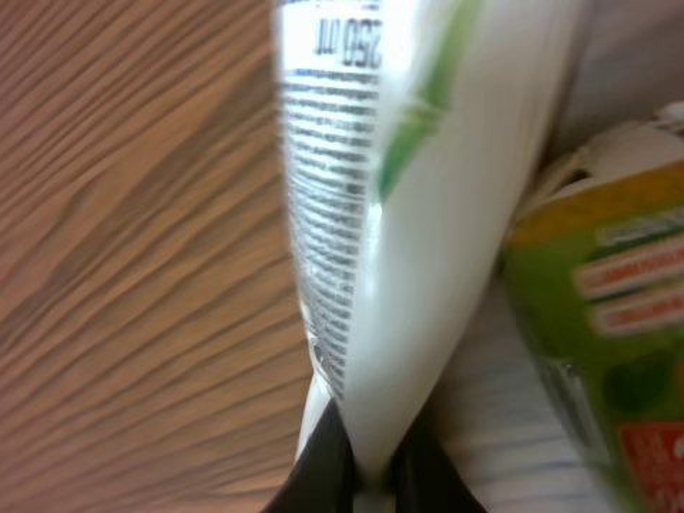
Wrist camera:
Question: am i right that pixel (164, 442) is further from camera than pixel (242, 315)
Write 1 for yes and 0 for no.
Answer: 1

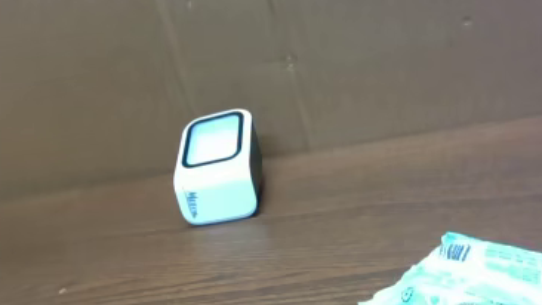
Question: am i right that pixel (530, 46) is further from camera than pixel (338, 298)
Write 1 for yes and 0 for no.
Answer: 1

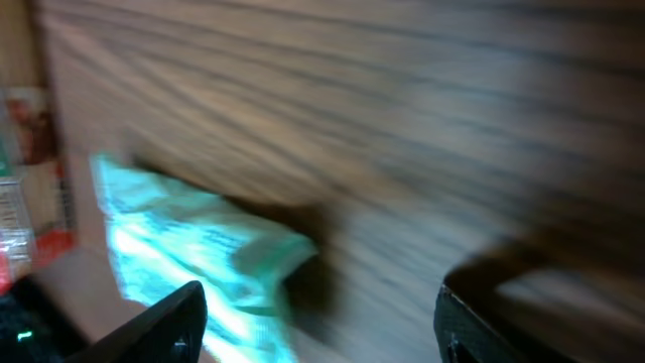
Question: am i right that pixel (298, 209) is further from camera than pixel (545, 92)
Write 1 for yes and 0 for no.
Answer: 1

